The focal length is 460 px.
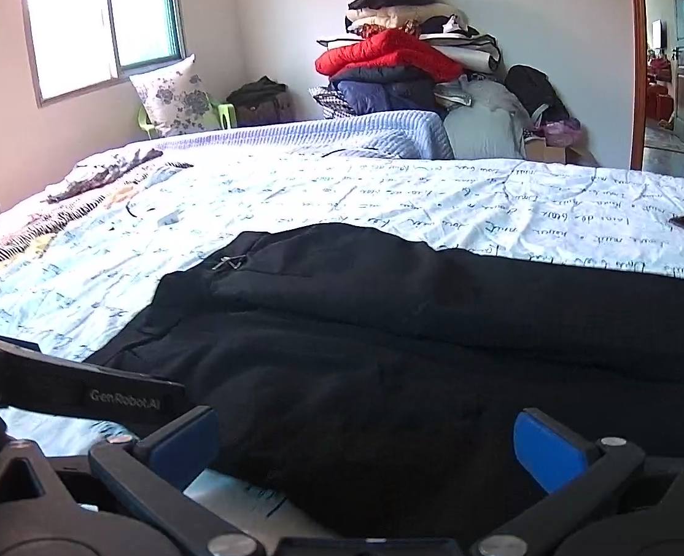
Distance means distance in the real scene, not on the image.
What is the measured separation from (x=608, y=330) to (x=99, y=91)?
271.1cm

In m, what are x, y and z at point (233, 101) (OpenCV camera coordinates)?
(-0.744, -1.202, 2.894)

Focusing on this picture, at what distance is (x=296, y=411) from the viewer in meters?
0.276

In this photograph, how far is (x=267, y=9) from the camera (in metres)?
2.845

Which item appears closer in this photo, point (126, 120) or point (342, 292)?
point (342, 292)

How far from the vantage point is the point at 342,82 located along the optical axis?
7.015ft

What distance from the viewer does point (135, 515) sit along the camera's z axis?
6.3 cm

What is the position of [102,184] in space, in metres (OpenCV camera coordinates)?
(-0.755, -0.306, 1.291)

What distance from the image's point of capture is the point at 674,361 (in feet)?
0.784

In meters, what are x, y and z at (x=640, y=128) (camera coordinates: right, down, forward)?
(1.668, -0.888, 2.112)

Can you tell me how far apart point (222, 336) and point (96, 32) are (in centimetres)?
266.3

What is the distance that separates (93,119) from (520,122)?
228.0 centimetres

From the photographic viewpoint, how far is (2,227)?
1.141 meters

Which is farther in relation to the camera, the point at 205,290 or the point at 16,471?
the point at 205,290

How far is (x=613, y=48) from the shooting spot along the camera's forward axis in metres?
1.973

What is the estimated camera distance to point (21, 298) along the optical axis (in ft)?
1.723

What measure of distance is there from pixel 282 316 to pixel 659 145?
4.028m

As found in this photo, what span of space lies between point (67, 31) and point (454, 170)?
2.425 metres

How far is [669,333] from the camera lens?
264 mm

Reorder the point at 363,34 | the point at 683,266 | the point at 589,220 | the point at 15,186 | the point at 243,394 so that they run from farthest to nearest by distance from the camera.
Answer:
the point at 363,34 > the point at 15,186 > the point at 589,220 > the point at 683,266 > the point at 243,394

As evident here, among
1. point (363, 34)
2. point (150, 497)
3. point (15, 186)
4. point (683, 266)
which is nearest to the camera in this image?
point (150, 497)

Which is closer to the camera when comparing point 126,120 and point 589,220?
point 589,220

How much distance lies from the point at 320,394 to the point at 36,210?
53.79 inches
